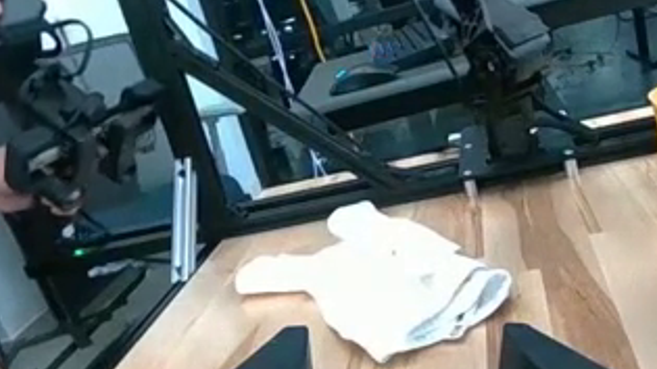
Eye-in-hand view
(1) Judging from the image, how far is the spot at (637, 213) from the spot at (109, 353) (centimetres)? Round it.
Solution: about 48 cm
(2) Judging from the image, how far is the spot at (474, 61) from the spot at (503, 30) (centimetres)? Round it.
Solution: about 4 cm
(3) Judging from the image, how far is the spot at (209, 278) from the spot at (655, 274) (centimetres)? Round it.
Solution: about 44 cm
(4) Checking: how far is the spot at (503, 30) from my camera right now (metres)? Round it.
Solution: about 0.68 m
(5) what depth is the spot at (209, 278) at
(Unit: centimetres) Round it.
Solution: about 72 cm
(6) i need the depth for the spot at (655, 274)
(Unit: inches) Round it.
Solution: about 19 in
